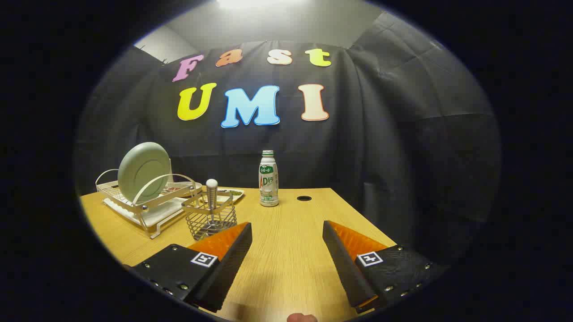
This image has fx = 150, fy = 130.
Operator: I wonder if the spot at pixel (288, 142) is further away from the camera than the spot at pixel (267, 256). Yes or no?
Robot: yes
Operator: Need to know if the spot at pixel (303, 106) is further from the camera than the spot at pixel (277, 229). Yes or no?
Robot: yes
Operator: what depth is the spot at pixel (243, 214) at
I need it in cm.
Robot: 37.3 centimetres
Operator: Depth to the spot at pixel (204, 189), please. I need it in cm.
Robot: 58.0 centimetres
